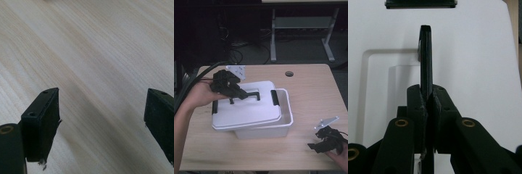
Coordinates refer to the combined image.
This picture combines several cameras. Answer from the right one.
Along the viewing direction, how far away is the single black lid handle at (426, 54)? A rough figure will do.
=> 11 centimeters
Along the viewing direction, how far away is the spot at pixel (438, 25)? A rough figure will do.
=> 21 centimeters
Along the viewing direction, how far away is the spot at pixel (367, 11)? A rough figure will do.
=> 20 centimeters
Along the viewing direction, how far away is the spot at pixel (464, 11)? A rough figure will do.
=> 21 centimeters
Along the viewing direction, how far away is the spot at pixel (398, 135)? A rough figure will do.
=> 6 centimeters
